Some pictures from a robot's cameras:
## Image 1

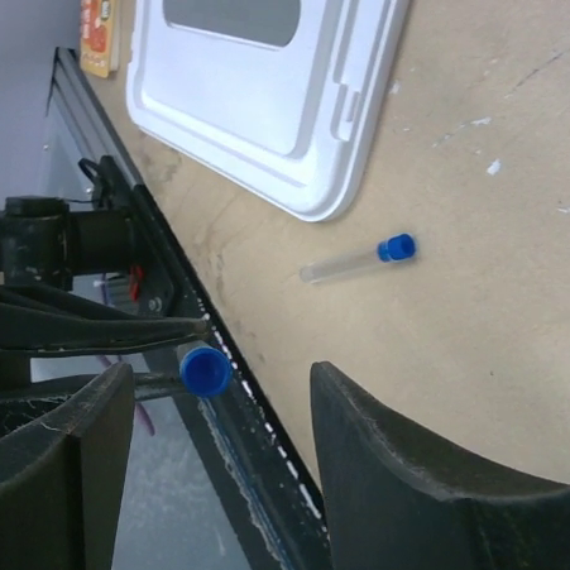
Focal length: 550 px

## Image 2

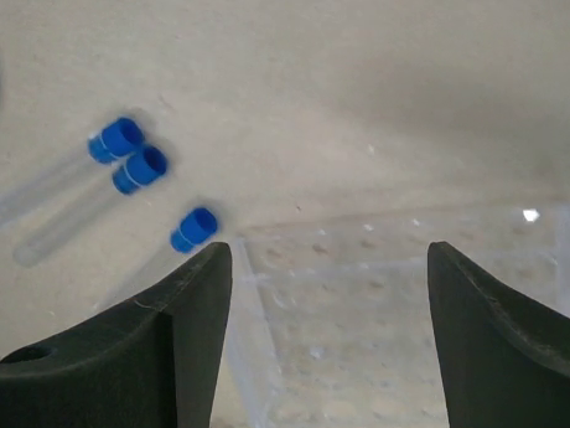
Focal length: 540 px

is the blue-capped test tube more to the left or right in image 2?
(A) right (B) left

B

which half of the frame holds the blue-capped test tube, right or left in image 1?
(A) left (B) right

B

